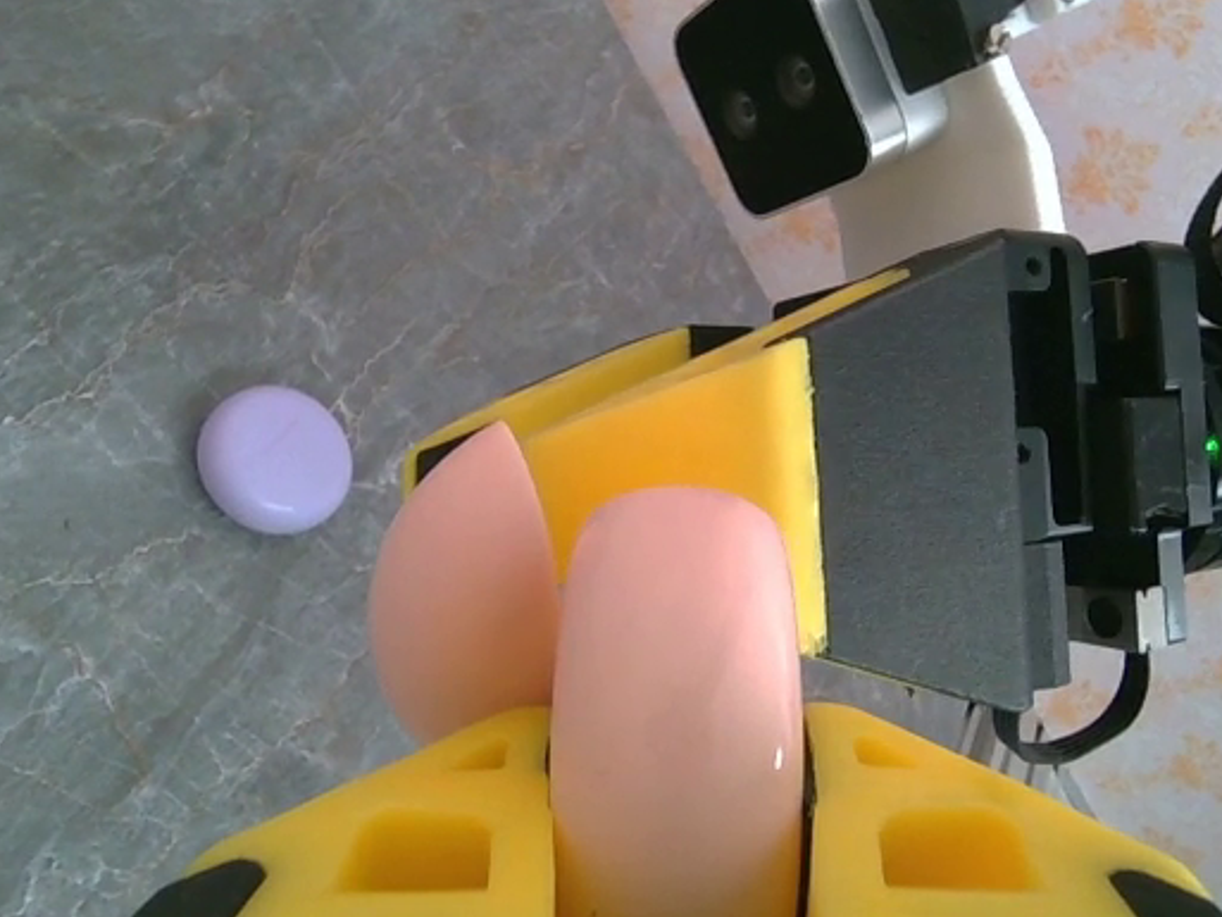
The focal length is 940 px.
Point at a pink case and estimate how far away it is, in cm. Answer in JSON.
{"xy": [658, 699], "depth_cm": 6.8}
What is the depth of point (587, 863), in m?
0.066
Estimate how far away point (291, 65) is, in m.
0.390
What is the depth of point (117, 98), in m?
0.323
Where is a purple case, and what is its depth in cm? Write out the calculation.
Location: (275, 458)
Endpoints: (196, 460), (351, 460)
Span in the image = 351 - 196 = 155 px
True span: about 4.7 cm
Distance = focal length * true span / span in the image = 940 * 4.7 / 155 = 28.5 cm
